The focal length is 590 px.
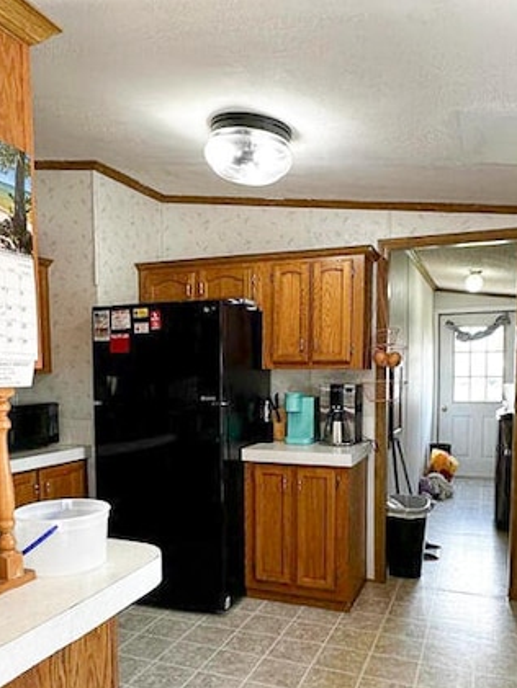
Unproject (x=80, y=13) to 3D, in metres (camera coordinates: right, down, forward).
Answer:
(-0.55, -1.00, 1.98)

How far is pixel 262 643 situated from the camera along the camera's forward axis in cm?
292

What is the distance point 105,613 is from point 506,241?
332 centimetres

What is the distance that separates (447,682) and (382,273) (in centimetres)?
244

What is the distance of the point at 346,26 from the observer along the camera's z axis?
1.89m

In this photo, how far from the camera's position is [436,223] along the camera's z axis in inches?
152

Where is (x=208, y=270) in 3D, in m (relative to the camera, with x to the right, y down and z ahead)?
(-0.33, -0.45, 4.02)

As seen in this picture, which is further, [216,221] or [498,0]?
[216,221]

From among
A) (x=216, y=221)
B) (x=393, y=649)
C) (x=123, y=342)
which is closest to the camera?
(x=393, y=649)

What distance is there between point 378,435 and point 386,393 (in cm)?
29

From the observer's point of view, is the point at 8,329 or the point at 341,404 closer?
the point at 8,329

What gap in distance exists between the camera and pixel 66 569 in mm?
1278

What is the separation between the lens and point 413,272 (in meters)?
5.95

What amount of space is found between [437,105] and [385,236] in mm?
1620

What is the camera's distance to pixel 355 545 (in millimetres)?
3595

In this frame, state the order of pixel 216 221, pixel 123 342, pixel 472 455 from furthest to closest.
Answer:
pixel 472 455
pixel 216 221
pixel 123 342

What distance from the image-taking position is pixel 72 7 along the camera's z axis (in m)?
1.95

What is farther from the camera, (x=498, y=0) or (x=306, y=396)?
(x=306, y=396)

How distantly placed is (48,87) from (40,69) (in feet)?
0.66

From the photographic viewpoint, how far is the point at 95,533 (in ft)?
4.32

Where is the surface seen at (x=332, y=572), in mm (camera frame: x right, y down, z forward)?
(439, 1365, 3350)

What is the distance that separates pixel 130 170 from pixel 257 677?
3.06 meters

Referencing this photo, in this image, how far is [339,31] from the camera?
6.29ft
